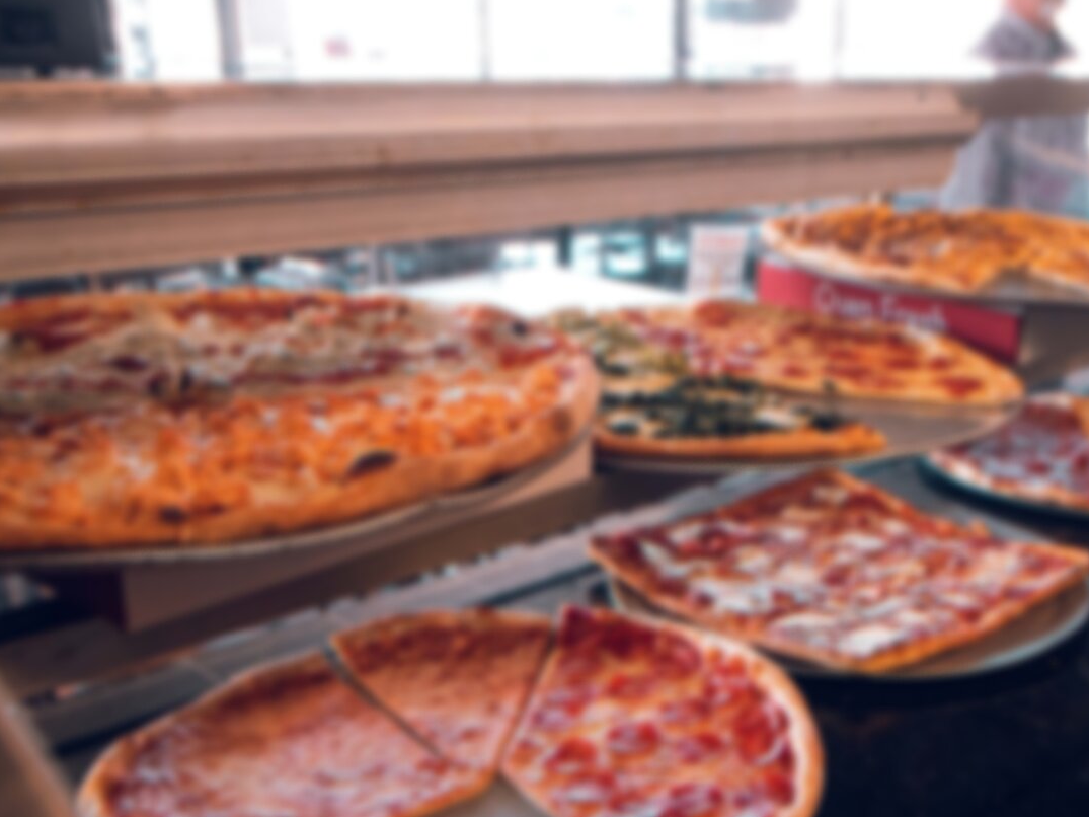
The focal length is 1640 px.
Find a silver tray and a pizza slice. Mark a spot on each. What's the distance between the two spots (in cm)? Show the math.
Silver tray: pixel (958, 661), depth: about 125.6 cm
Pizza slice: pixel (837, 576), depth: about 139.0 cm
Gap in the image plane: about 9.9 cm
Depth gap = 139.0 - 125.6 = 13.4 cm
Distance = sqrt(gap in the image plane^2 + depth gap^2) = sqrt(9.9^2 + 13.4^2) = 16.7 cm
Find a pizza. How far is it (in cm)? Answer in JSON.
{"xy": [450, 729], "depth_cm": 114.5}
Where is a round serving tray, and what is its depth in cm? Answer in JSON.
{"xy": [875, 414], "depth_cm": 141.4}
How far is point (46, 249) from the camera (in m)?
0.889
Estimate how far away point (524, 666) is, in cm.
121.9
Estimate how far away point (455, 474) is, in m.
0.971
